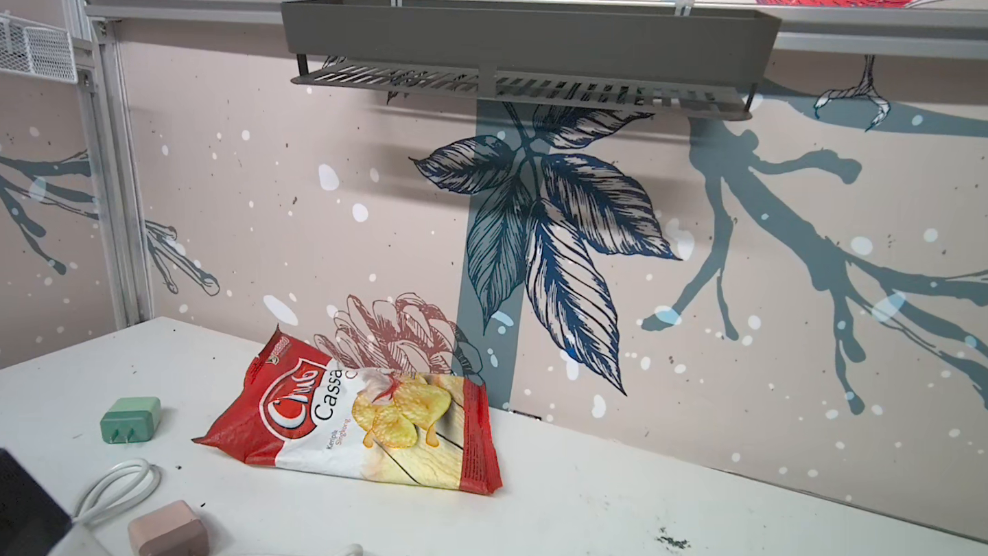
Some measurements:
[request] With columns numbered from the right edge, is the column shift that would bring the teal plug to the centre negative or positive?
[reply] negative
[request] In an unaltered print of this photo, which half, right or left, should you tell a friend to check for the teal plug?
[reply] left
